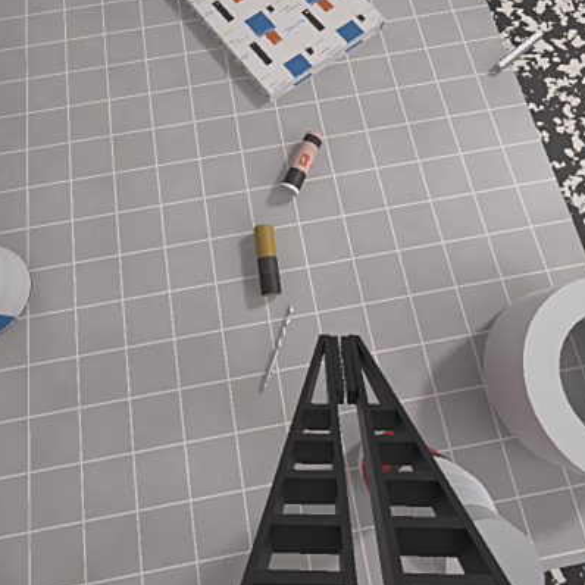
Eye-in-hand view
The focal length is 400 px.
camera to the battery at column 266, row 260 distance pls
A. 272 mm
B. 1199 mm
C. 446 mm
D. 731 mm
A. 272 mm
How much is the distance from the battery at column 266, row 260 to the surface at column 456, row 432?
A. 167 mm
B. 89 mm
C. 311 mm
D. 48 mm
A. 167 mm
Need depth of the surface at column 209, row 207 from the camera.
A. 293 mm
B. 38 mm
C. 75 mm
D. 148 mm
A. 293 mm
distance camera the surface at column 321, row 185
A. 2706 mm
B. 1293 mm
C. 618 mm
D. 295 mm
D. 295 mm
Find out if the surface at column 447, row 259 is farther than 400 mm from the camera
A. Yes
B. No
B. No
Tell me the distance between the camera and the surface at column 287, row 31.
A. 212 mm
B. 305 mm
B. 305 mm
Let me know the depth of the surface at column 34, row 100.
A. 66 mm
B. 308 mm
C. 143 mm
B. 308 mm
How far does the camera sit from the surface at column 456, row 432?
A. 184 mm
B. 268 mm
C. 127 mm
B. 268 mm
